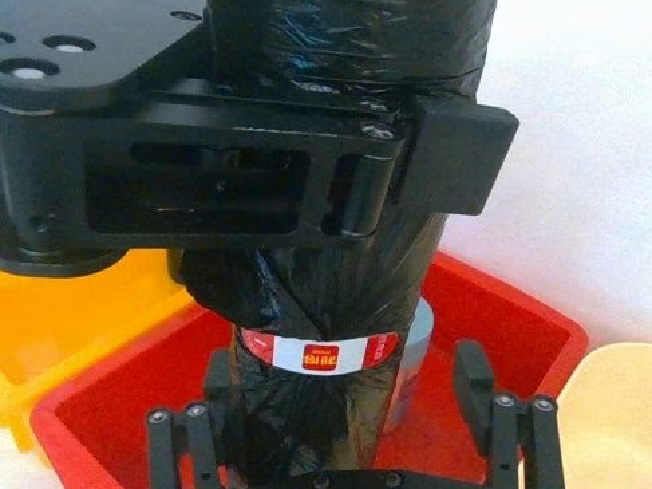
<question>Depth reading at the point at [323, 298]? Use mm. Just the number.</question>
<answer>103</answer>
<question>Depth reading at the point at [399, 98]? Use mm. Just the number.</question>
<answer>86</answer>
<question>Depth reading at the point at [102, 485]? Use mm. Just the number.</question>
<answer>207</answer>
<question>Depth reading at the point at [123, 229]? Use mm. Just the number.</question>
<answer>69</answer>
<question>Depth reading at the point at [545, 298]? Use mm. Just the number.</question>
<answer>339</answer>
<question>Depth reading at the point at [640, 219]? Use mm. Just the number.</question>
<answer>285</answer>
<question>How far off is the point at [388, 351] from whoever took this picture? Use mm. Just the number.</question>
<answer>122</answer>
